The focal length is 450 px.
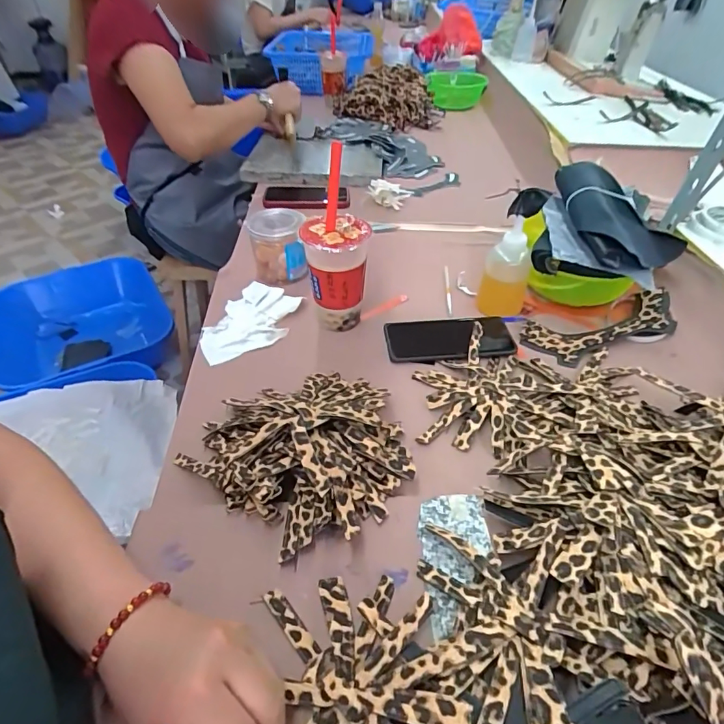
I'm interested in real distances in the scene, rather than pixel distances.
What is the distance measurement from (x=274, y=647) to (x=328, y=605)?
0.148 ft

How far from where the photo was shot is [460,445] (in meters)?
0.475

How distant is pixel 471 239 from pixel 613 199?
23.3cm

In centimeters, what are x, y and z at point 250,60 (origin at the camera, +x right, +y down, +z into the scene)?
(-55.2, -149.1, 223.7)

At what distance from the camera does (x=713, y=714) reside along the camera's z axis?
9.04 inches

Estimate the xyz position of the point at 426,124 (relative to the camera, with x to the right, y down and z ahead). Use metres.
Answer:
(0.180, -0.665, 1.270)

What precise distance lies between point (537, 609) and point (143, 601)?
0.275 m

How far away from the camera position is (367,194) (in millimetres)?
884

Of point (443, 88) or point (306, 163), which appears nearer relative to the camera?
point (306, 163)

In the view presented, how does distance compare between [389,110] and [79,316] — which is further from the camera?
[79,316]

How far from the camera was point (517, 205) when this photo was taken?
0.544 metres

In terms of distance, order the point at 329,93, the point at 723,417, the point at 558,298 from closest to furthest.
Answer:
1. the point at 723,417
2. the point at 558,298
3. the point at 329,93

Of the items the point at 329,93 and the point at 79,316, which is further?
the point at 79,316

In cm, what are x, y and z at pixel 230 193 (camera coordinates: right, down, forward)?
(-31.1, -39.8, 106.8)

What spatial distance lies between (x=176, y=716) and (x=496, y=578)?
0.747 ft

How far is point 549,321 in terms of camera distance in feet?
2.116

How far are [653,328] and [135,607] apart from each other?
630mm

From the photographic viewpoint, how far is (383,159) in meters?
1.037

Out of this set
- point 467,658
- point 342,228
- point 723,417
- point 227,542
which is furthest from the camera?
point 342,228

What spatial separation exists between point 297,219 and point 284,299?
0.134 meters

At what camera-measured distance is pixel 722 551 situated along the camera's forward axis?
0.360m

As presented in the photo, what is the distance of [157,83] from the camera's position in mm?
824

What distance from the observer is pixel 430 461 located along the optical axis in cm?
46.6
